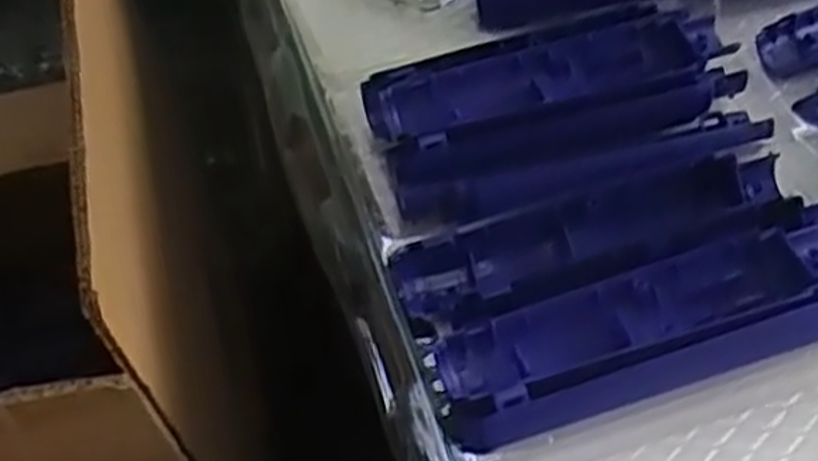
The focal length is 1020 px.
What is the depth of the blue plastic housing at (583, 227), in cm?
41.8
